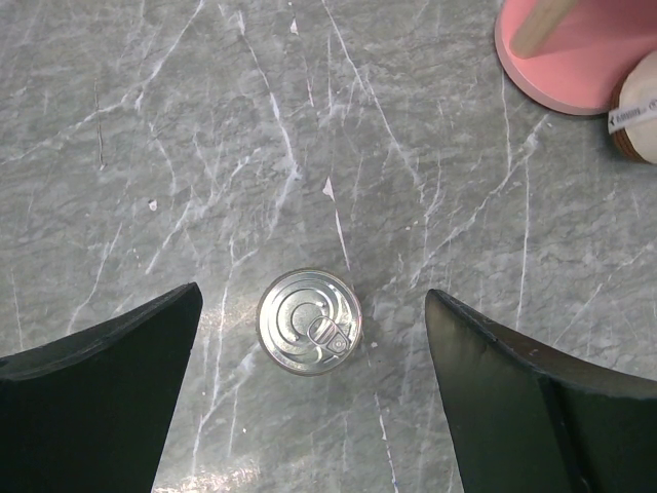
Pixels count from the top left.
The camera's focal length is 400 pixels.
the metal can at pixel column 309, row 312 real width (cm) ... 7.2
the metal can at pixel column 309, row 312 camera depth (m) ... 0.283
